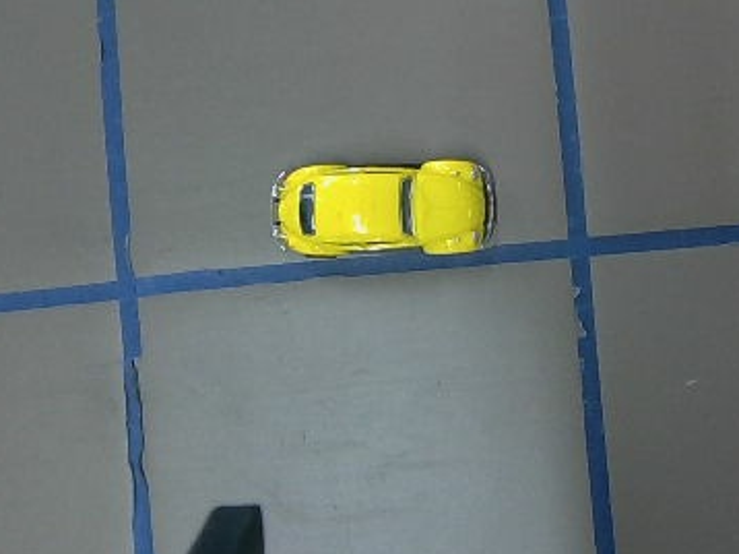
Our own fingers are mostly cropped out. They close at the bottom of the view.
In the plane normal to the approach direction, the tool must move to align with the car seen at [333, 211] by 8.4 cm left and 1.0 cm up.
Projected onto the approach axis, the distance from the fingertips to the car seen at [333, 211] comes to 31.1 cm.
